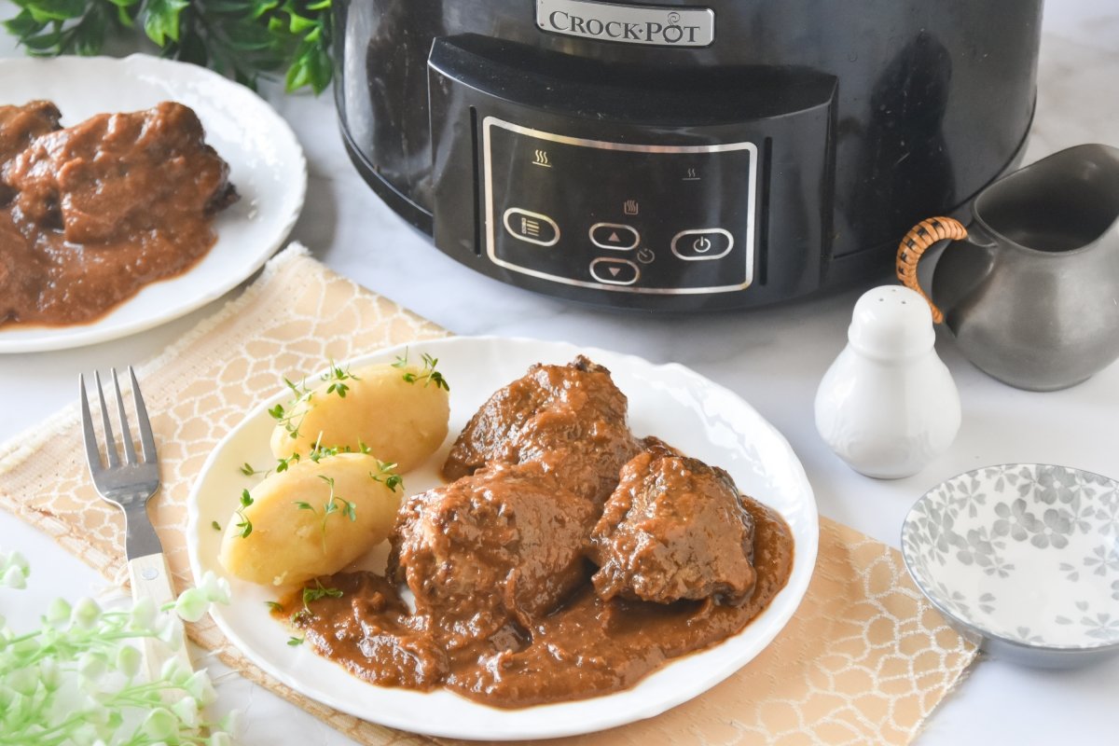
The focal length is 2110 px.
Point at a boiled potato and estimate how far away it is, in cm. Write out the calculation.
Position in the image: (310, 529)
Edge pixels: (223, 562), (402, 489)
Size in the image = √((402 − 223)² + (562 − 489)²) = 193 px
Real size ≈ 7.6 cm
Depth = focal length × real size ÷ size in the image = 2110 × 7.6 ÷ 193 = 83.1 cm
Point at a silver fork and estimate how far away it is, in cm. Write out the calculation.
Position in the image: (134, 503)
Edge pixels: (96, 373), (157, 677)
Size in the image = √((157 − 96)² + (677 − 373)²) = 310 px
Real size ≈ 13.1 cm
Depth = focal length × real size ÷ size in the image = 2110 × 13.1 ÷ 310 = 89.2 cm
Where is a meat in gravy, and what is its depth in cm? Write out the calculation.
Position in the image: (553, 559)
Edge pixels: (297, 626), (767, 509)
Size in the image = √((767 − 297)² + (626 − 509)²) = 484 px
Real size ≈ 18.8 cm
Depth = focal length × real size ÷ size in the image = 2110 × 18.8 ÷ 484 = 82.0 cm
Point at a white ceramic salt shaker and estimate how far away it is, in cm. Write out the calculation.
Position in the image: (888, 388)
Edge pixels: (885, 477), (891, 285)
Size in the image = √((891 − 885)² + (477 − 285)²) = 192 px
Real size ≈ 8.0 cm
Depth = focal length × real size ÷ size in the image = 2110 × 8.0 ÷ 192 = 87.9 cm
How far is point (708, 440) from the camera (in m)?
0.907
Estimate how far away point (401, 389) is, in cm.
89.1
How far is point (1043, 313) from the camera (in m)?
0.912
